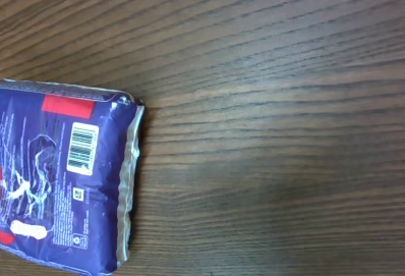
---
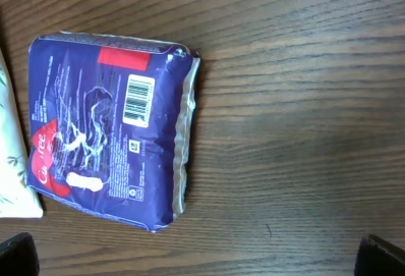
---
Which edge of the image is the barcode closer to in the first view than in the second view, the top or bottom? Bottom
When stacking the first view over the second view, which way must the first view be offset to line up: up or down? Up
